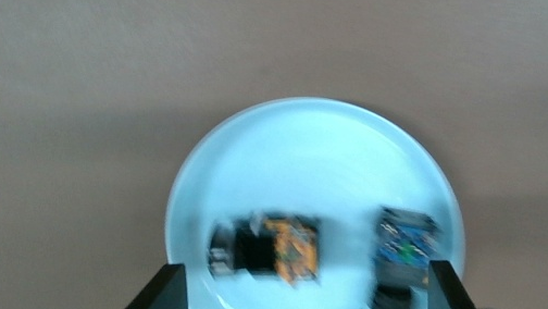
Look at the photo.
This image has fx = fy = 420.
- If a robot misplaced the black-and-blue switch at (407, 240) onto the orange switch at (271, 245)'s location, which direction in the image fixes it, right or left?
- right
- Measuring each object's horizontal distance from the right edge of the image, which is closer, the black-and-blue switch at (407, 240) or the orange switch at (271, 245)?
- the black-and-blue switch
